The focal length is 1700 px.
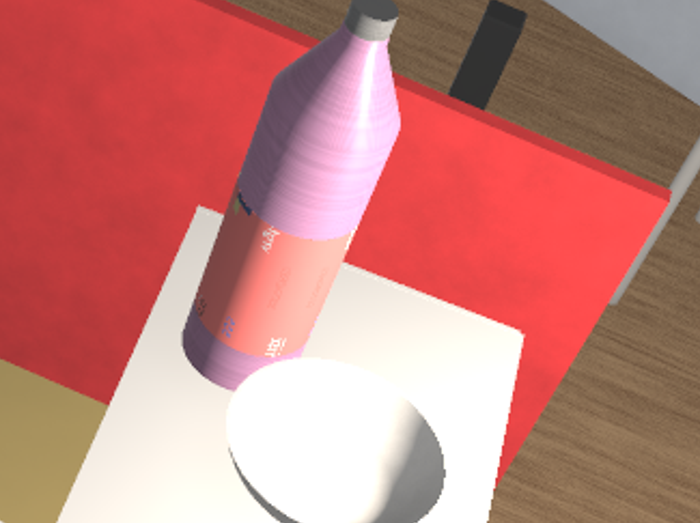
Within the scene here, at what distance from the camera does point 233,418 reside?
115.1 cm

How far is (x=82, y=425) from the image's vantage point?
5.151 ft

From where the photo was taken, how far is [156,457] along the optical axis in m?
1.156

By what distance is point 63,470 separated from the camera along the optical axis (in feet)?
4.998

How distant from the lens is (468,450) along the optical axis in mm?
1258

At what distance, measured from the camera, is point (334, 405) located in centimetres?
121.7

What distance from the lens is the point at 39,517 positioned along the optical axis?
1.476m
